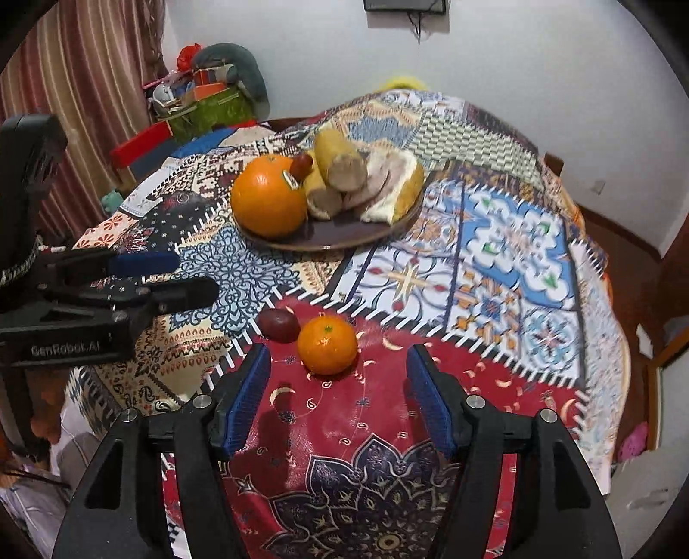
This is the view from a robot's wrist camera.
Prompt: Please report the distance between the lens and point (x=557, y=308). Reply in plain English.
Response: About 0.175 meters.

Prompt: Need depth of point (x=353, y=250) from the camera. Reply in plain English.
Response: Looks like 0.216 meters.

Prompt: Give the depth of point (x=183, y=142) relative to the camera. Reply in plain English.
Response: 1.318 meters or so.

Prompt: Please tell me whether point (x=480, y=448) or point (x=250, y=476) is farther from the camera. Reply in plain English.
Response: Point (x=250, y=476) is more distant.

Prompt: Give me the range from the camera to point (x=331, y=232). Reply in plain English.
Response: 0.236 meters or so.

